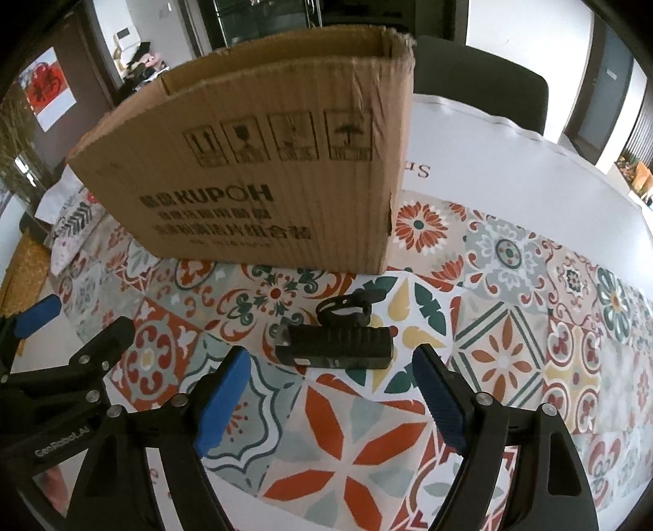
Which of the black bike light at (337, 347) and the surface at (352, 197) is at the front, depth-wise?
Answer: the surface at (352, 197)
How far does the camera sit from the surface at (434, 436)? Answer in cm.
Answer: 13.3 cm
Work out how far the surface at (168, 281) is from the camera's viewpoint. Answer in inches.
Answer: 8.2 in
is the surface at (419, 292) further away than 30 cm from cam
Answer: no
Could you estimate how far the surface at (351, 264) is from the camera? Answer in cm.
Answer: 17.5 cm
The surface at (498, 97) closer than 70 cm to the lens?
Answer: yes
